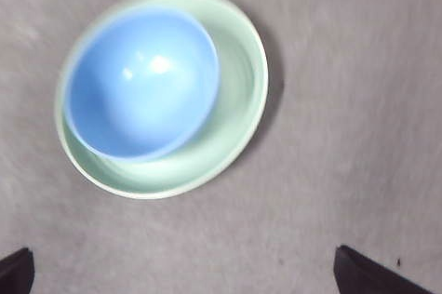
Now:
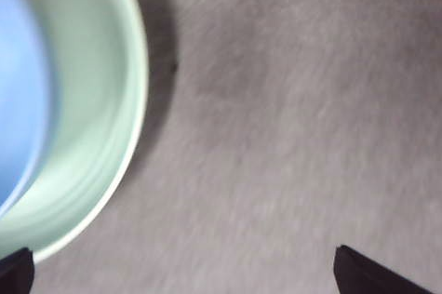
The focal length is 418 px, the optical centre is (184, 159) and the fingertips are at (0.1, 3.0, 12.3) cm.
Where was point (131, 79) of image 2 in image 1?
[256, 90]
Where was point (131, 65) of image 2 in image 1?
[257, 82]
